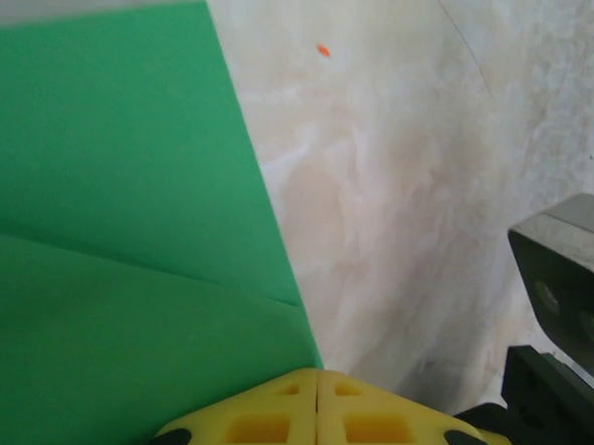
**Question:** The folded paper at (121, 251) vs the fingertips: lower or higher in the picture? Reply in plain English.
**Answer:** In the picture, the folded paper at (121, 251) appears higher than the fingertips.

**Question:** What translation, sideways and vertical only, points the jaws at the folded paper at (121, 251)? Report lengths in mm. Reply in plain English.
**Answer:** Needs 31 mm left and 44 mm up to point at the folded paper at (121, 251).

